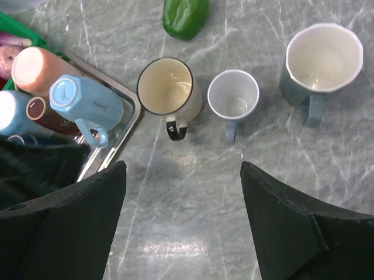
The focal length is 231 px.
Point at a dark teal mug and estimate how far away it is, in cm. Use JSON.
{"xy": [320, 60], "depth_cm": 29.2}
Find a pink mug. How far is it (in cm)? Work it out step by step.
Pixel: (36, 67)
Edges: (33, 94), (54, 54)
Apparent size = √((54 - 33)² + (94 - 54)²) = 45 px
True size ≈ 8.2 cm
Depth = focal length × true size / apparent size = 231 × 8.2 / 45 = 42.1 cm
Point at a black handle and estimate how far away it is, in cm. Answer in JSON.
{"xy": [171, 129], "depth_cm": 33.3}
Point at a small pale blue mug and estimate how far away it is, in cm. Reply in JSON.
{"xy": [232, 96], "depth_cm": 37.5}
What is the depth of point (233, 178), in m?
0.38
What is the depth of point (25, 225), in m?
0.06
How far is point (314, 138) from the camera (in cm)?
35.5
